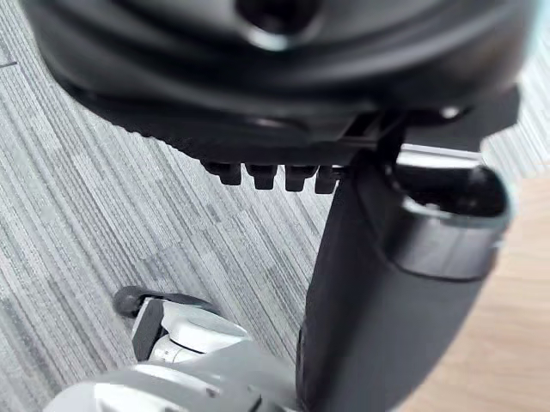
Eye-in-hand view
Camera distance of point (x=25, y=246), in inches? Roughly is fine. 18 inches
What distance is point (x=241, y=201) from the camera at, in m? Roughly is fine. 0.64 metres
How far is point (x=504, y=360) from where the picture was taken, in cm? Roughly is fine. 34 centimetres
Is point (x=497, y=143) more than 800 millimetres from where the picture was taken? yep
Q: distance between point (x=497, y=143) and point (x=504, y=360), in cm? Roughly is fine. 113 centimetres
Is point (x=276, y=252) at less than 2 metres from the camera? yep
